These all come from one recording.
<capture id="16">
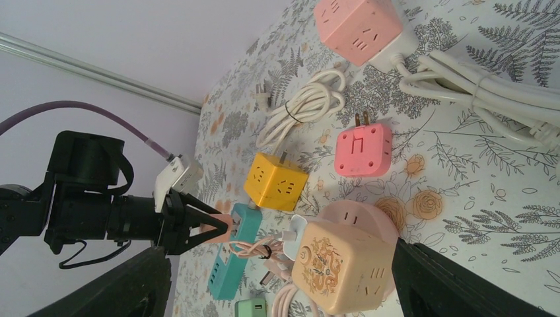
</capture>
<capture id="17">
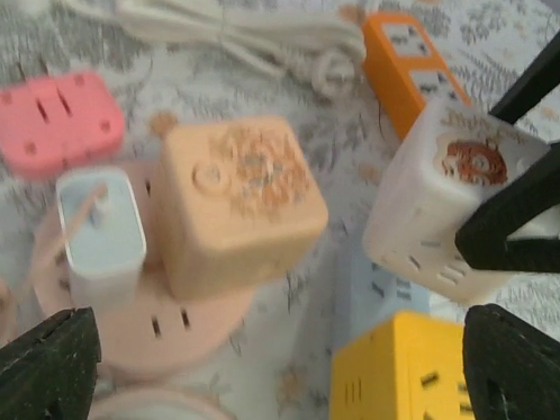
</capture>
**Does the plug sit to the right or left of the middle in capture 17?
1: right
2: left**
2: left

